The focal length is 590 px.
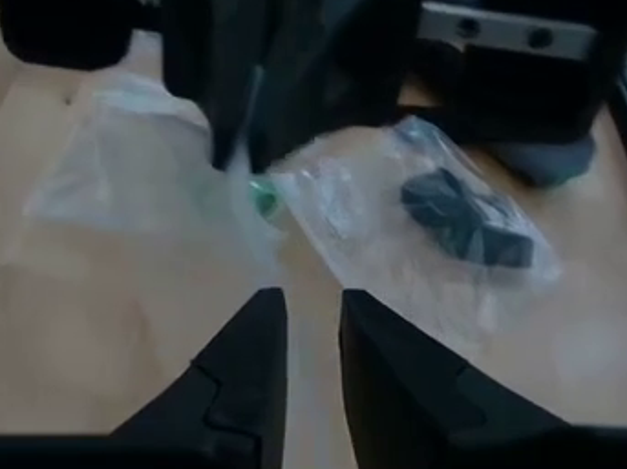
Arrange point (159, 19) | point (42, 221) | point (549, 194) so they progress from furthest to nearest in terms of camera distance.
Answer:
point (549, 194) > point (42, 221) > point (159, 19)

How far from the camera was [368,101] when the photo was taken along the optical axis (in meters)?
0.174

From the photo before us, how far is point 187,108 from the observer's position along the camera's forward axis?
0.412 m

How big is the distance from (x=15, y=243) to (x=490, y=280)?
306 millimetres

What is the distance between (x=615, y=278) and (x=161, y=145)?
35.1 cm

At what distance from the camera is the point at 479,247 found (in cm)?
42.0

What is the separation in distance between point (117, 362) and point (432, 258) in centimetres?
22.1

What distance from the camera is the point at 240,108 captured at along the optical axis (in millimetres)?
120

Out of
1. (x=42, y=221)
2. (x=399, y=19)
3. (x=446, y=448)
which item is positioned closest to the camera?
(x=446, y=448)

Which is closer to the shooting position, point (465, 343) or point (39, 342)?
point (39, 342)

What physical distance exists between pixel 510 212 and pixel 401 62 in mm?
291

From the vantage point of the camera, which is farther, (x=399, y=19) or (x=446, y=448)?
(x=399, y=19)

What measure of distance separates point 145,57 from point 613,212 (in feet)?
1.317

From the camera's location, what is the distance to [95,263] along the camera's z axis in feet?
1.059

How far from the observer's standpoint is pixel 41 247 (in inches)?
12.44

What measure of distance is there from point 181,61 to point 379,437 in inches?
5.00

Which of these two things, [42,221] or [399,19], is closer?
[399,19]

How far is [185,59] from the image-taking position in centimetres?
16.9

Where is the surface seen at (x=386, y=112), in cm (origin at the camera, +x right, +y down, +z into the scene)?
(2.1, -3.6, 17.8)

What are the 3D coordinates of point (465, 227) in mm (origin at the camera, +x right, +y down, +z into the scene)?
(102, -5, 422)

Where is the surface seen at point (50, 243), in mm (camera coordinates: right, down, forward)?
(-147, 5, 319)

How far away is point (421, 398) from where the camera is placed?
2.67 inches

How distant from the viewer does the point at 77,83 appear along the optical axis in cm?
39.1
